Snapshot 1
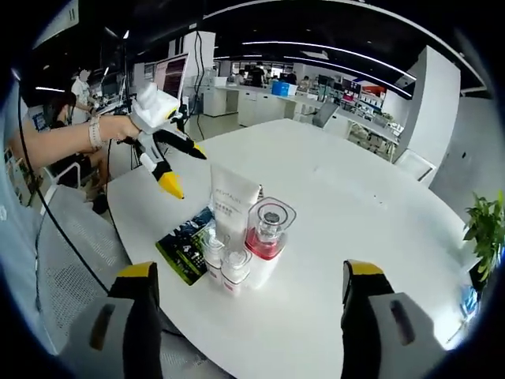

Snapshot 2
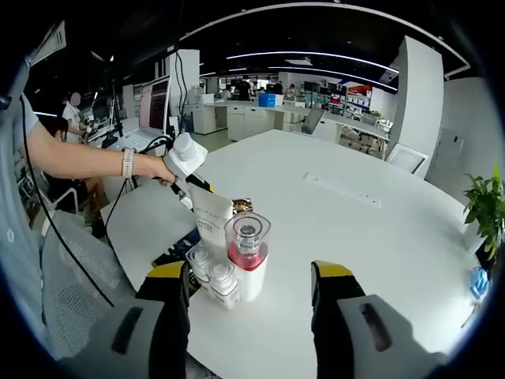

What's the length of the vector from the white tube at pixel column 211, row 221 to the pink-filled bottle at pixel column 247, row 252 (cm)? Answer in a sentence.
As the crow flies, the white tube at pixel column 211, row 221 to the pink-filled bottle at pixel column 247, row 252 is 4.9 cm.
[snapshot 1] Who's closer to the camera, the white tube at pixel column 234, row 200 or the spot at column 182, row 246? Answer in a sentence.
The white tube at pixel column 234, row 200 and the spot at column 182, row 246 differ in depth, and the closer of them is the white tube at pixel column 234, row 200.
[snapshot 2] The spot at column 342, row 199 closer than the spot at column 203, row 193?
no
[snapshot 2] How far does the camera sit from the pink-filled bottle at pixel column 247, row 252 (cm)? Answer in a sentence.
Relative to the camera, the pink-filled bottle at pixel column 247, row 252 sits at a depth of 15.6 cm.
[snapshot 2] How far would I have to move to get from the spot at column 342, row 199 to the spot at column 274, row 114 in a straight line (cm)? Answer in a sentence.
The spot at column 342, row 199 and the spot at column 274, row 114 are 263.5 cm apart.
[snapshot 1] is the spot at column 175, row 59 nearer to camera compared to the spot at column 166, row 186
no
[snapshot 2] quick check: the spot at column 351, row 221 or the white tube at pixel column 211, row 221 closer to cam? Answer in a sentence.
Of the spot at column 351, row 221 and the white tube at pixel column 211, row 221, the lower depth value goes to the white tube at pixel column 211, row 221.
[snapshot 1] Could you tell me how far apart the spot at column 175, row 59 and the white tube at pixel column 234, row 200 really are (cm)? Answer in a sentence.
The spot at column 175, row 59 and the white tube at pixel column 234, row 200 sit about 63.5 cm from each other.
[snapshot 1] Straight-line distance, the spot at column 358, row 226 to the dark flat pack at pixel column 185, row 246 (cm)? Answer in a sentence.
Going straight from the spot at column 358, row 226 to the dark flat pack at pixel column 185, row 246 covers 39.4 cm.
